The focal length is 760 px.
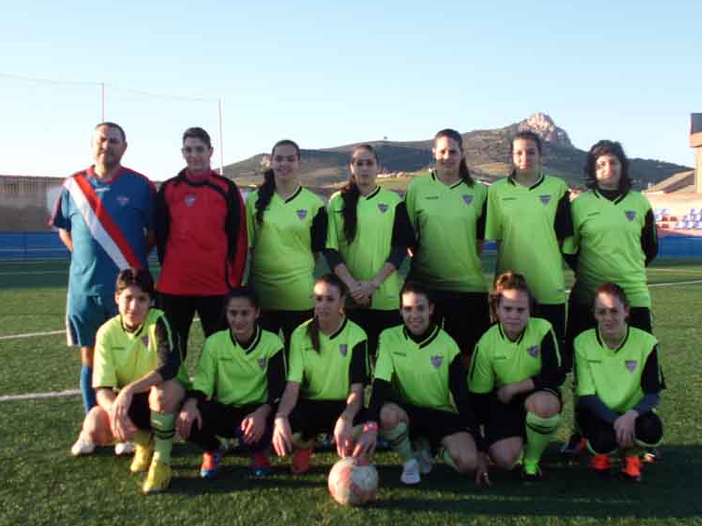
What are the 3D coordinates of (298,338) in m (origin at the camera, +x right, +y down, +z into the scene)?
(-0.24, 0.35, 3.51)

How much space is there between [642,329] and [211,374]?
2092 mm

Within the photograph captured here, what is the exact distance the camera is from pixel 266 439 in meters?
3.41

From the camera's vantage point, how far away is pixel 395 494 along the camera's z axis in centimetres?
314

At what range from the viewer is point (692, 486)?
3.18 m

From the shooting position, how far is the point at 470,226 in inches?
148

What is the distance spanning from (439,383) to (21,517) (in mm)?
1796

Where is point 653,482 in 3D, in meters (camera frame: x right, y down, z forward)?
(1.33, 0.96, 3.25)

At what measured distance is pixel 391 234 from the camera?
12.4 feet

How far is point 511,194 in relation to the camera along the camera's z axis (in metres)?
3.71

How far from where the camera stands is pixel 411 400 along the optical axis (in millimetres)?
3514

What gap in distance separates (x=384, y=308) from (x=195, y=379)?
0.97 m

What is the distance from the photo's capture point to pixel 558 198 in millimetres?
3691

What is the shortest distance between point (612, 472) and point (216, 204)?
7.40 ft

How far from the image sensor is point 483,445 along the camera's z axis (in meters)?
3.41

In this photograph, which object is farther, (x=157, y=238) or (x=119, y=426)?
(x=157, y=238)

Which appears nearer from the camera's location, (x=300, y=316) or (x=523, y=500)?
(x=523, y=500)

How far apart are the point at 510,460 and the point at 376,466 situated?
0.63 meters

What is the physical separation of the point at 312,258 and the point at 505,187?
3.39 ft

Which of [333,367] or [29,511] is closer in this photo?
[29,511]

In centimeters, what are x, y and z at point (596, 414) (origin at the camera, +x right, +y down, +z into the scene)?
(110, 68, 335)
